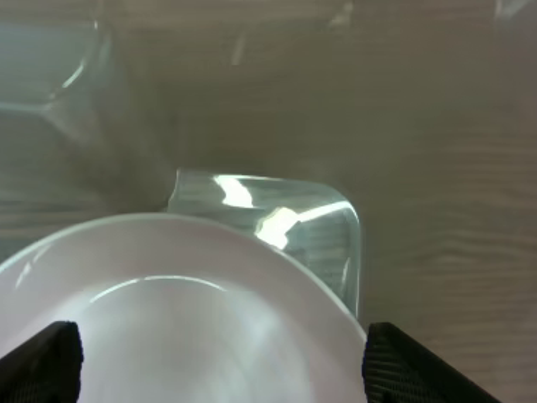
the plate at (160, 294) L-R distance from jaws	1.7 cm left.
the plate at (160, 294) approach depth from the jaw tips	4.3 cm.
